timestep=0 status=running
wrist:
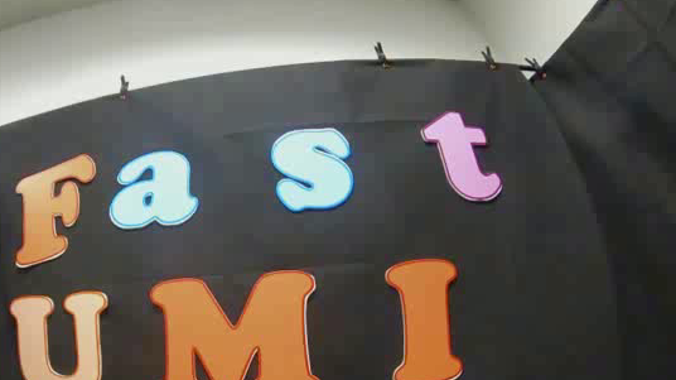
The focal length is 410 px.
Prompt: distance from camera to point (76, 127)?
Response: 1.094 m

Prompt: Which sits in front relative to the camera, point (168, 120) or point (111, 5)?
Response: Point (168, 120)

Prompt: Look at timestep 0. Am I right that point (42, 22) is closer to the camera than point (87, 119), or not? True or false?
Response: False

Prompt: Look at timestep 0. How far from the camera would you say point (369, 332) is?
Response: 0.820 m

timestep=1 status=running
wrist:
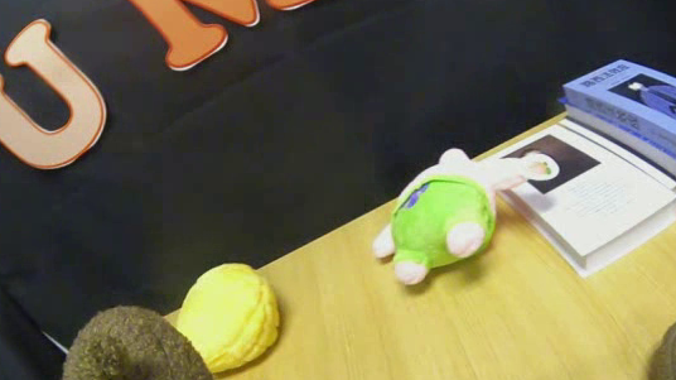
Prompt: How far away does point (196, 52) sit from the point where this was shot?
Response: 0.652 m

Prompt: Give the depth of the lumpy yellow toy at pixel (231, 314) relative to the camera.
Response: 0.473 m

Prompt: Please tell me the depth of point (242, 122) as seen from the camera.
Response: 0.713 m

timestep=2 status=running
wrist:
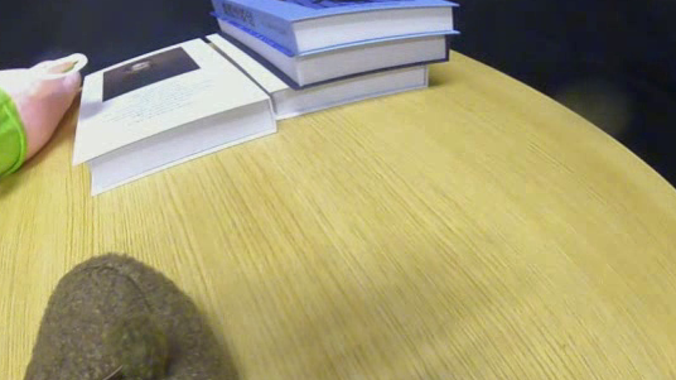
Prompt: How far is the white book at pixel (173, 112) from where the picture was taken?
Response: 0.316 m

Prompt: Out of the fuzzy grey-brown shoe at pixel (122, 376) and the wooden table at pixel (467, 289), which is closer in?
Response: The fuzzy grey-brown shoe

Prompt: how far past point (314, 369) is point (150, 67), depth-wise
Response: 0.271 m

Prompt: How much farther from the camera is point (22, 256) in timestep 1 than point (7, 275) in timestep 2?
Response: 0.535 m

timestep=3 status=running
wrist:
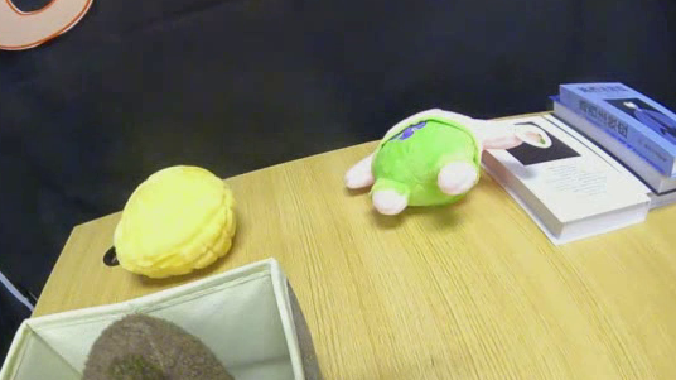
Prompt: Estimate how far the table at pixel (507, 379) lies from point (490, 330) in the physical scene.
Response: 0.060 m

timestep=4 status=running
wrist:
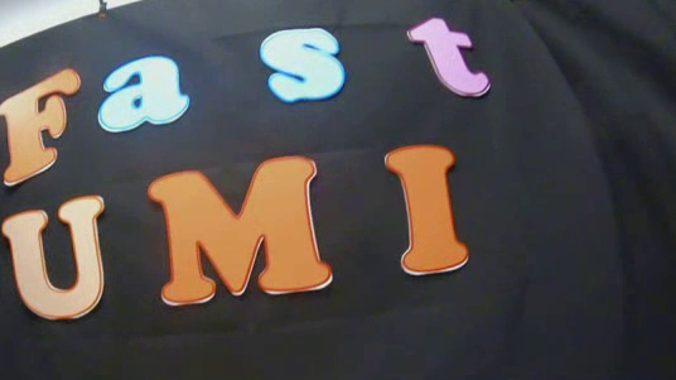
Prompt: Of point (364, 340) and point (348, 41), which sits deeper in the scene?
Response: Point (348, 41)

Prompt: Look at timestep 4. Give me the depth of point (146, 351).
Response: 0.745 m

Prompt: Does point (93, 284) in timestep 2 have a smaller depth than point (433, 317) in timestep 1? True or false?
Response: True

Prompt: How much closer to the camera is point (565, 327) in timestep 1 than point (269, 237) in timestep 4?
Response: 0.499 m

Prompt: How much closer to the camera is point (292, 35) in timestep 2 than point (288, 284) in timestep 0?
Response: 0.570 m

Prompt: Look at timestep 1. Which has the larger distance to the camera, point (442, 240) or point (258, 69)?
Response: Point (258, 69)

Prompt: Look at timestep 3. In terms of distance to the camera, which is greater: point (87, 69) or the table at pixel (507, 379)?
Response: Point (87, 69)

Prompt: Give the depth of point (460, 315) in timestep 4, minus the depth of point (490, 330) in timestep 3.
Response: 0.493 m

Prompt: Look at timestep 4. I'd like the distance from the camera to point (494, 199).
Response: 0.929 m

